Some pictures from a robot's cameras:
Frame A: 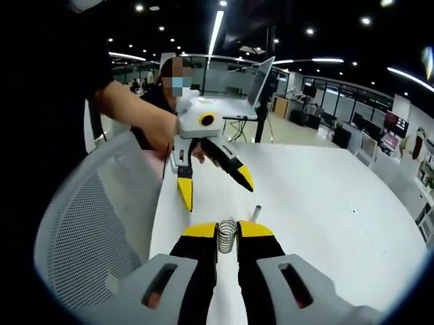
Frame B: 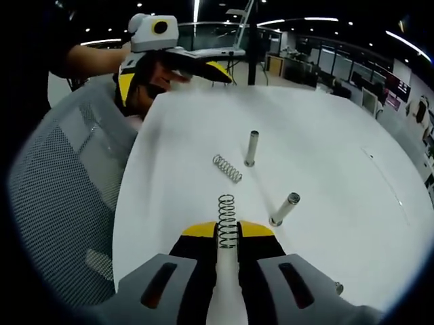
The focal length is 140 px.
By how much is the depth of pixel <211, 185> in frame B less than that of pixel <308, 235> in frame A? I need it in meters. 0.07
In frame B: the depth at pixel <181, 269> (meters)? 0.05
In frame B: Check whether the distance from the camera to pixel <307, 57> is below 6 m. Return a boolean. True
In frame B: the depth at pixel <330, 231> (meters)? 0.13
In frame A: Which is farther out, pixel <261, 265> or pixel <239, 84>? pixel <239, 84>
